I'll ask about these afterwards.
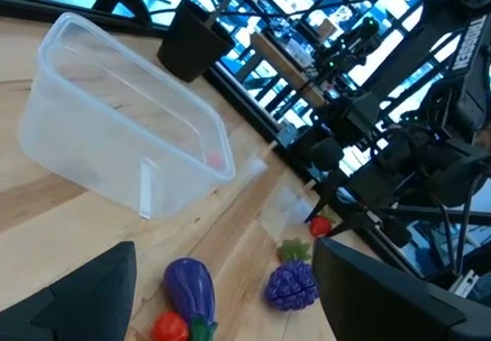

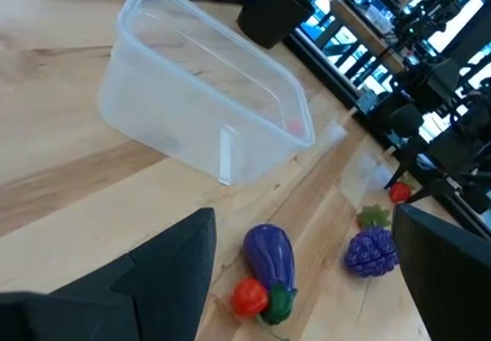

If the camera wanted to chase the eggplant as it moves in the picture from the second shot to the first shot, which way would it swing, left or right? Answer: left
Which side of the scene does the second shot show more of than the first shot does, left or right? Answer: left
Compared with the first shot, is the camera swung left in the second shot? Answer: yes
